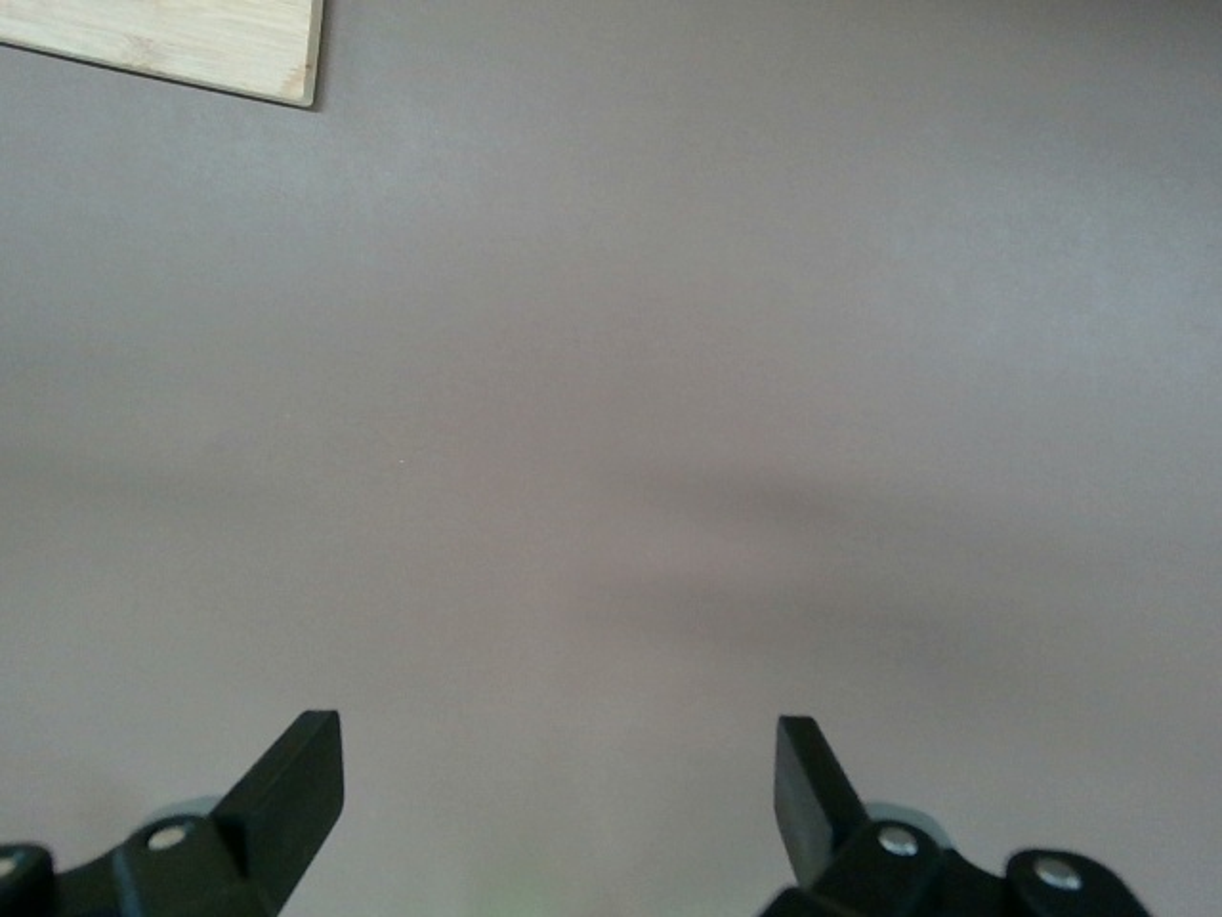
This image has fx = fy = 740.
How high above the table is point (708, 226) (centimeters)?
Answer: It's 0.0 centimetres up.
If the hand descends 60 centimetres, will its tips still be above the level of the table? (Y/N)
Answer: N
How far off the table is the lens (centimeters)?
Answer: It's 51.6 centimetres up.
